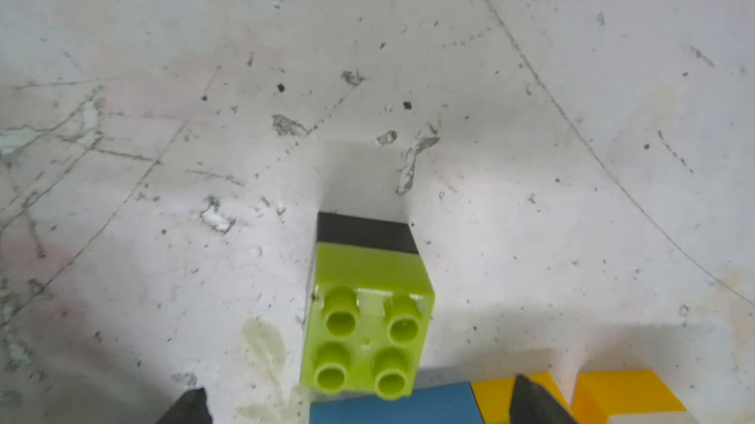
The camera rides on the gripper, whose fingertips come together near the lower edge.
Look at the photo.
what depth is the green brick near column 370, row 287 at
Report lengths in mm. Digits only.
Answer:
107
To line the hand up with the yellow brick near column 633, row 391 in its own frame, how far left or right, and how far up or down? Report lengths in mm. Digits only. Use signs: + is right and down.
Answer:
[106, 55]
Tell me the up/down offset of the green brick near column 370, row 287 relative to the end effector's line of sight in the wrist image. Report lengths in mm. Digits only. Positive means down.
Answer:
-16
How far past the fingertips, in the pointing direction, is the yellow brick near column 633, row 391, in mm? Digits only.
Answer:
49
